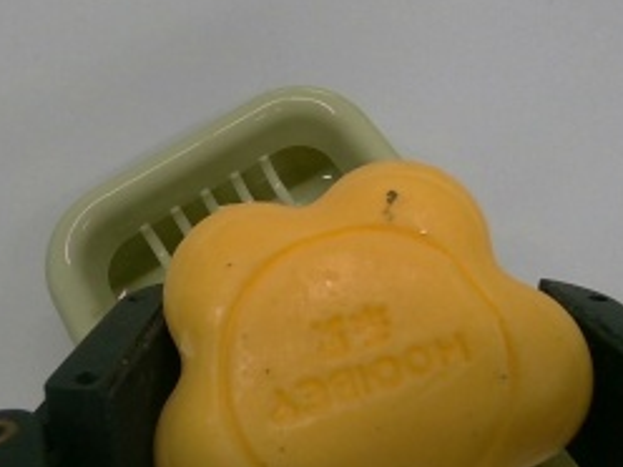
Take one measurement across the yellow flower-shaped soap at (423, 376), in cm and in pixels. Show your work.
Real span ≈ 5.4 cm
Edge pixels: (184, 362), (588, 387)
Apparent span = √((588 - 184)² + (387 - 362)²) = 405 px
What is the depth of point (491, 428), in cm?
6.5
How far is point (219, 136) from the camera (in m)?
0.131
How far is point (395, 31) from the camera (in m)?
0.175
